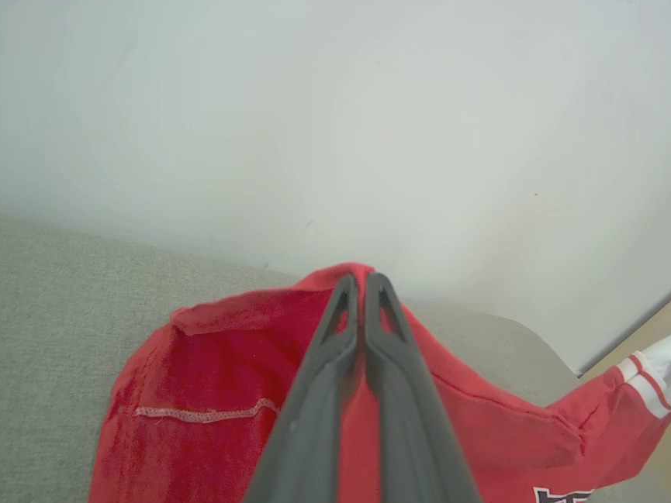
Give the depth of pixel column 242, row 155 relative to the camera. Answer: The camera is 49.6 cm from pixel column 242, row 155.
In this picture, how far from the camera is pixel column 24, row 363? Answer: 22.1 cm.
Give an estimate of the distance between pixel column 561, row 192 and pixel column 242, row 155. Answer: My estimate is 59.5 cm.
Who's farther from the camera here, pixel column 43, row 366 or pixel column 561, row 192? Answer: Looks like pixel column 561, row 192.
